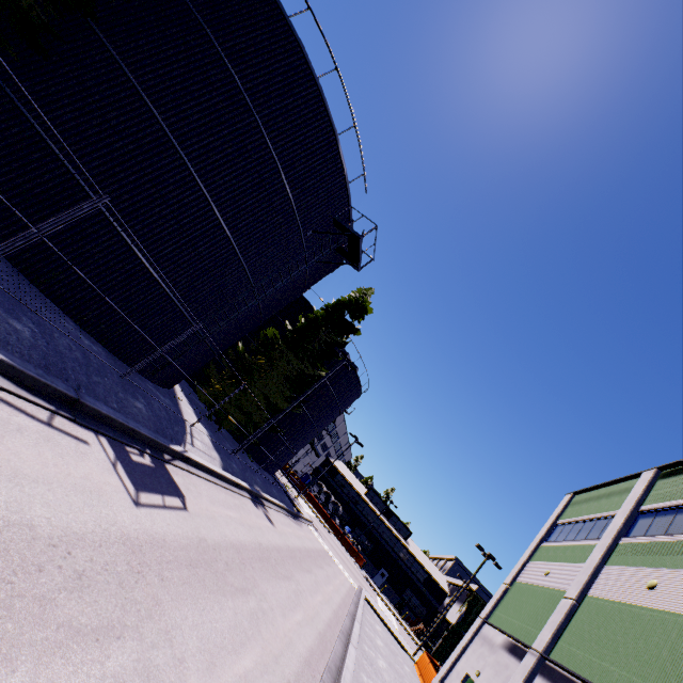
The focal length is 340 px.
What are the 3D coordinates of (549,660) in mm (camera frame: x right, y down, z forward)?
(7607, 11675, 12516)

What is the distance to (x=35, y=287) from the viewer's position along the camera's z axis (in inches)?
410

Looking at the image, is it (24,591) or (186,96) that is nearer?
(24,591)

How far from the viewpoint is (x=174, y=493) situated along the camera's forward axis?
8.67 metres

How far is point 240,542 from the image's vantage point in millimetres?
10500

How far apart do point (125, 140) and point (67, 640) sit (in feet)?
41.0

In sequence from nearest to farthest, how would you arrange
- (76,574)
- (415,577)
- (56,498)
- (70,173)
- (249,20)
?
(76,574) → (56,498) → (70,173) → (249,20) → (415,577)

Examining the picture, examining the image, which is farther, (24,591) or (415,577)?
(415,577)

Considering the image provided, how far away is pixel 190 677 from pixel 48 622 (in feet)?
7.31

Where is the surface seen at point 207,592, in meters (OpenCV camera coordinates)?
(-2.56, 4.81, 6.54)

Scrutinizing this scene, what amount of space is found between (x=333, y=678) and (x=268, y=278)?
1375 centimetres

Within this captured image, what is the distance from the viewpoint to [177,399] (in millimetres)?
18078

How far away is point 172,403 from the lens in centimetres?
1600

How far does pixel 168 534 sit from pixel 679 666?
42.2 ft

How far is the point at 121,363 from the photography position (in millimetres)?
12977

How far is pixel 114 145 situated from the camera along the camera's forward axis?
10602 mm

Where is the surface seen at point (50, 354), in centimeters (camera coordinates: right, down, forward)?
(-680, 31, 798)

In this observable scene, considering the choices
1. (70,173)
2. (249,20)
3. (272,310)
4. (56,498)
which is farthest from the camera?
(272,310)

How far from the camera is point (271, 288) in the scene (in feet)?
53.4

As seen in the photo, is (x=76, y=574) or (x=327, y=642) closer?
(x=76, y=574)

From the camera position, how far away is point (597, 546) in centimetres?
1546

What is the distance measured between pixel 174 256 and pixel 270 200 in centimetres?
438

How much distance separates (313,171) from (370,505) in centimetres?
6185
